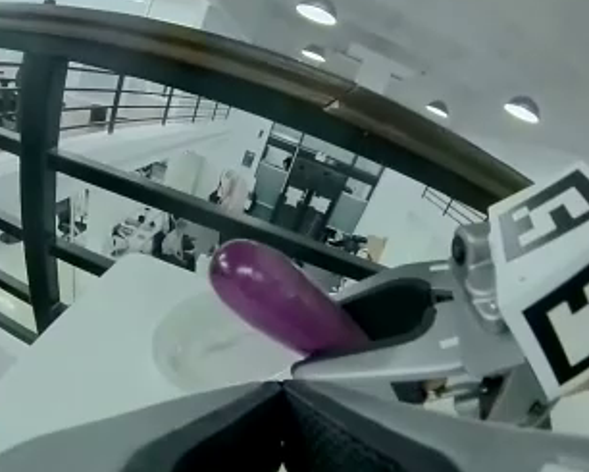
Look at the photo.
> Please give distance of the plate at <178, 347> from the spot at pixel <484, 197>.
42.0cm
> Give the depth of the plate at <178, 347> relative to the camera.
20.3cm
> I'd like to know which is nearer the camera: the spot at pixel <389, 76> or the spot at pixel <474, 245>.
the spot at pixel <474, 245>
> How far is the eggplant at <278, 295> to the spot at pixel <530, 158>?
729.4cm
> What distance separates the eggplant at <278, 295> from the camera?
16.2cm
